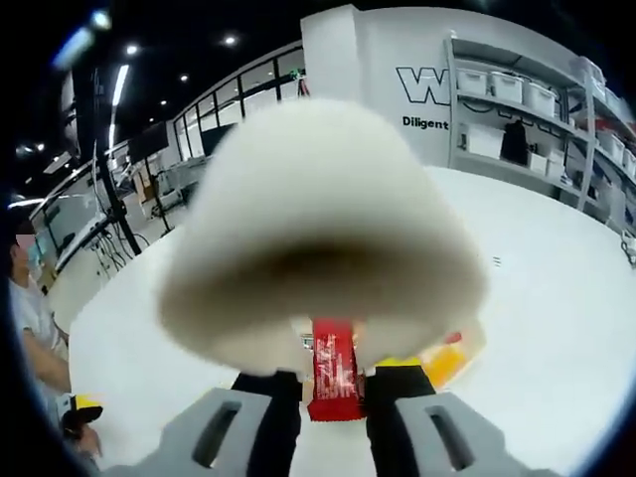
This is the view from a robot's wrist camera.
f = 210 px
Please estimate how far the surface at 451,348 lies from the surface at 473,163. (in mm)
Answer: 2052 mm.
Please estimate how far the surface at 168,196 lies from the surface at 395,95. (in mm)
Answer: 4121 mm.
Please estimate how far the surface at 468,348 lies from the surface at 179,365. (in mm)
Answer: 291 mm.
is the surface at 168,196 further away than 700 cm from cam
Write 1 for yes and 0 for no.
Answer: 0
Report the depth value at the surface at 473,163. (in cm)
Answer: 150.6 cm.
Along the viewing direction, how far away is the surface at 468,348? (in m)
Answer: 0.132 m.
